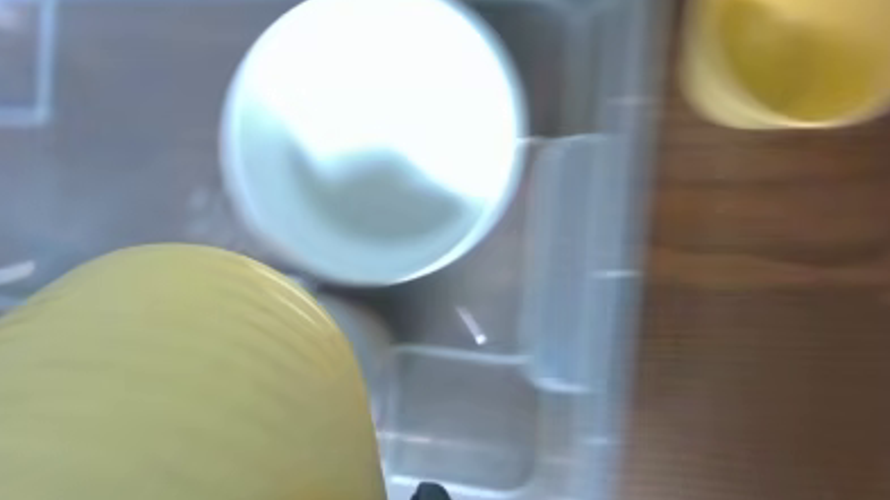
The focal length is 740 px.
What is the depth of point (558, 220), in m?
0.348
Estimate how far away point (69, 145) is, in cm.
40.0
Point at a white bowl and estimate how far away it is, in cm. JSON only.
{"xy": [372, 152], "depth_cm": 33.9}
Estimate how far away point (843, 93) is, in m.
0.278
